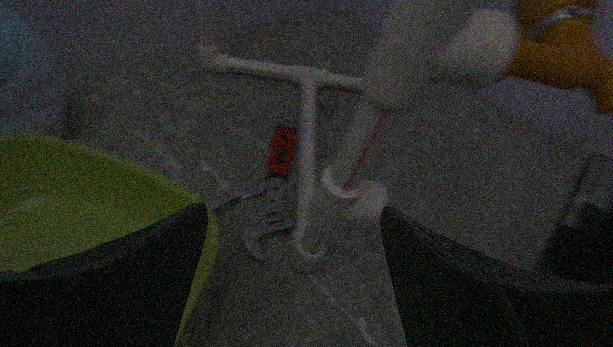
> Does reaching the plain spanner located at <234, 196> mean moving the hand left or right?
left
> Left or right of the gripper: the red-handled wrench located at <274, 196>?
left
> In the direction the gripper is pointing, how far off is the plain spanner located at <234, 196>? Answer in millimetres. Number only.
160
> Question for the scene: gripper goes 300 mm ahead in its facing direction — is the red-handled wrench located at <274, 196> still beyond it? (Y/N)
N.
